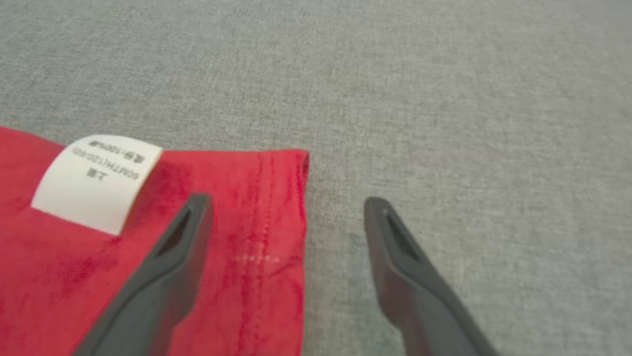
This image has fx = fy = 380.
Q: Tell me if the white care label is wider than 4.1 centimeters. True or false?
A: False.
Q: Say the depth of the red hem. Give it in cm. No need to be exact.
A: It's about 12 centimeters away.
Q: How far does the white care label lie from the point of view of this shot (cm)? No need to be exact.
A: Depth: 11 centimeters.
